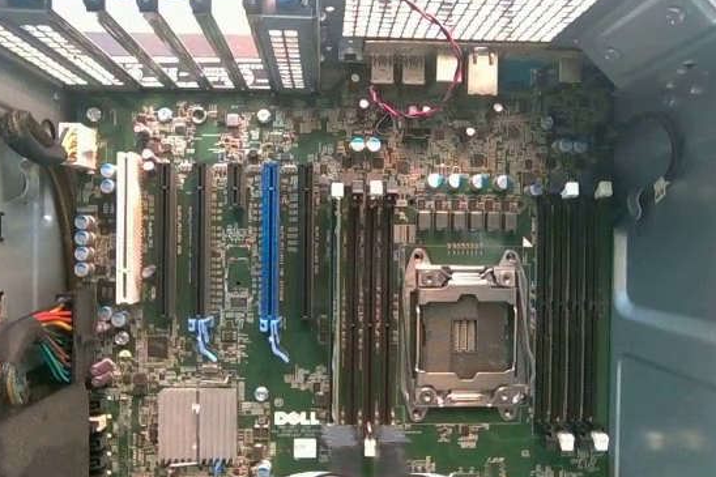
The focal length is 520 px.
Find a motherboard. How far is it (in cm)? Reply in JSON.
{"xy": [303, 265], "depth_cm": 30.4}
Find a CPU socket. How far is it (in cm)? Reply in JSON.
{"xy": [465, 322], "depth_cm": 30.9}
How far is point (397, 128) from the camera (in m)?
0.309
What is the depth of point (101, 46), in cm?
23.6
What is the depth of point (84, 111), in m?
0.303
